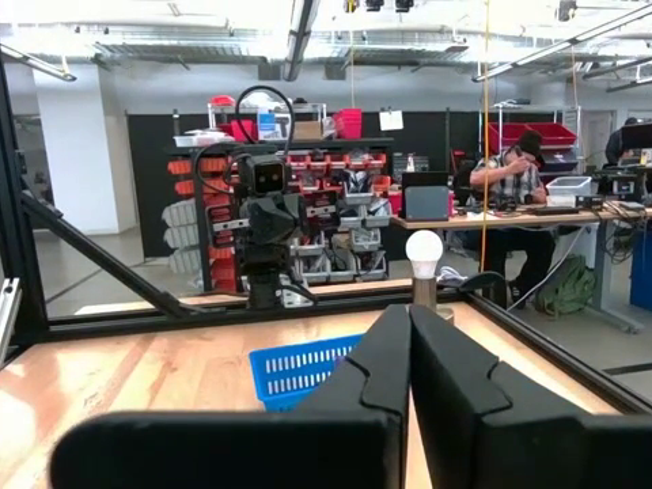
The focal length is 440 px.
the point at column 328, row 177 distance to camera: 243 centimetres.
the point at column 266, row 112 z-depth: 245 centimetres.
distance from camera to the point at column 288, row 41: 462 centimetres.
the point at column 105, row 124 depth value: 508 centimetres.
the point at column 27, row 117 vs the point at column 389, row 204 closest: The point at column 389, row 204.
